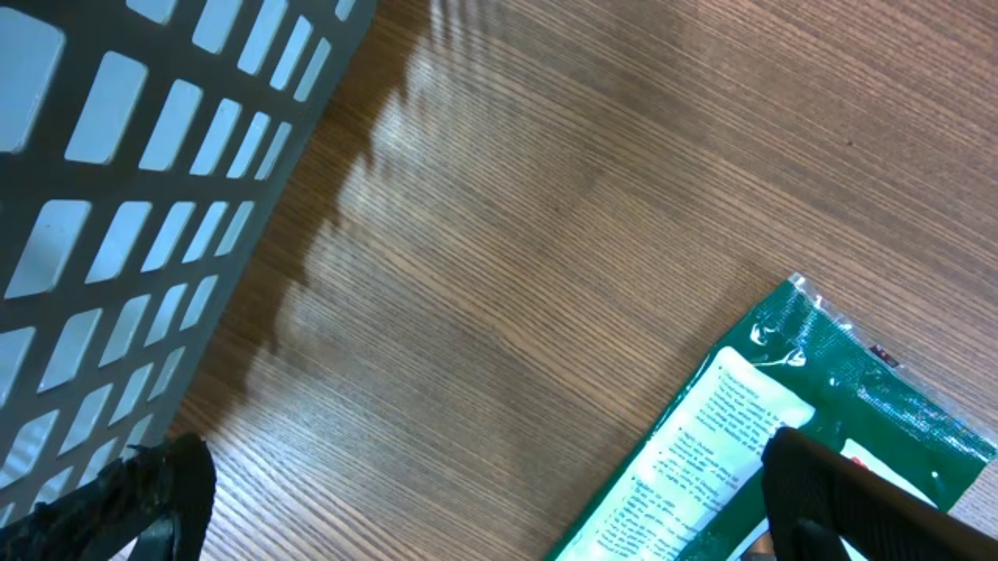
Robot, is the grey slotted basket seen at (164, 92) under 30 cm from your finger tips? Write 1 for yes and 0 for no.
1

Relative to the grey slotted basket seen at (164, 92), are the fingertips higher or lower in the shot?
lower

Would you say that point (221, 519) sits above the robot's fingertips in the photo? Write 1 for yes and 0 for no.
0

